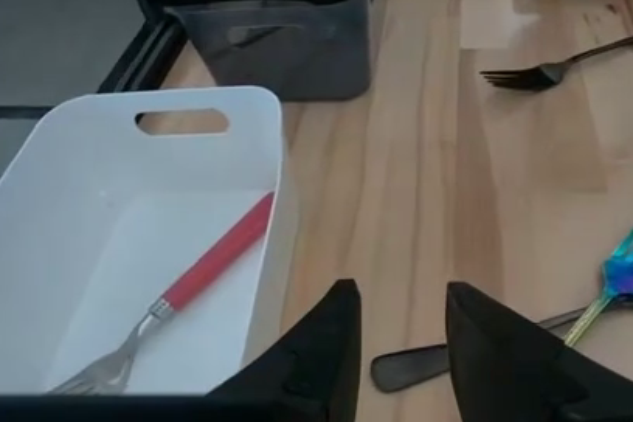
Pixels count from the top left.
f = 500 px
Query: From the wrist camera view, how far is the white bin at column 56, row 233 from the fingertips? I need it in inches.
Result: 10.0 in
